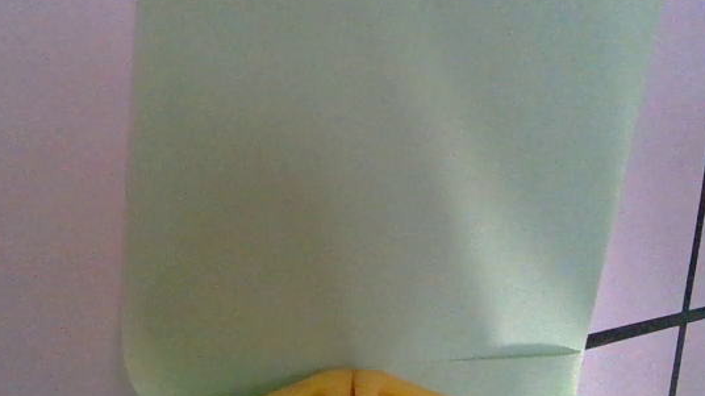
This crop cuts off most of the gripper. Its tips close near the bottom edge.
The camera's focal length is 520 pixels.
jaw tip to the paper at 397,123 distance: 4.9 centimeters
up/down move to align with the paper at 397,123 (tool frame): up by 4.5 centimeters
